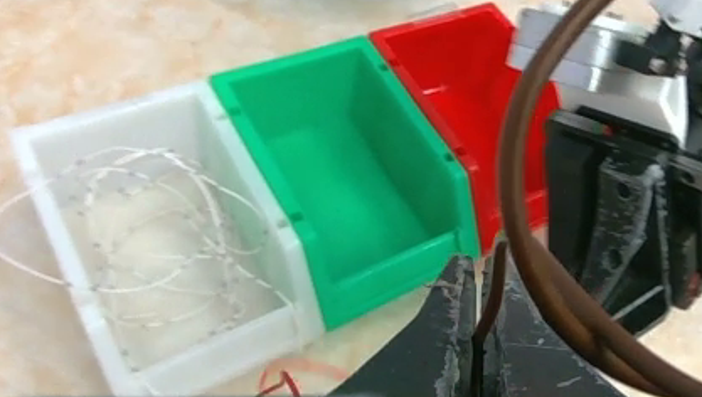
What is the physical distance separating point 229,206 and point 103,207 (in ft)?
0.287

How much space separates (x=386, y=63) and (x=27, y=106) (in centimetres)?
26.3

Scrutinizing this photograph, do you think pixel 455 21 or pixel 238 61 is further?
pixel 238 61

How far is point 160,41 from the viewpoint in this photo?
2.048ft

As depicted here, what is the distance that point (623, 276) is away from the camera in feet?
1.025

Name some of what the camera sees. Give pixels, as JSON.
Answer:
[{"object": "brown strand", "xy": [509, 177]}]

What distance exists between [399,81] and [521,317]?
16.79 inches

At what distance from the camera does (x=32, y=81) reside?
1.926 ft

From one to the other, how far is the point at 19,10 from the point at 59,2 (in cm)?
3.0

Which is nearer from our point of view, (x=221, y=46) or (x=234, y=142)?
(x=234, y=142)

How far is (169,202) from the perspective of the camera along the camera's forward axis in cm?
53.7

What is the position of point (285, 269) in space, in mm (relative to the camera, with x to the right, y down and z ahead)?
(-37, 43, 450)

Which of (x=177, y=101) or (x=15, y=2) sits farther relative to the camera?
(x=15, y=2)

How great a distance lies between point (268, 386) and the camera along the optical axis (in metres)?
0.473

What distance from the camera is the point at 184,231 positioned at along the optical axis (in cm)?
52.5

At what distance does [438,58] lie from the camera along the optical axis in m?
0.594

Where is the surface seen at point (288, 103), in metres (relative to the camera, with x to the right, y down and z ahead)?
(-0.043, -0.070, 0.551)

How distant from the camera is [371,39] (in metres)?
0.544
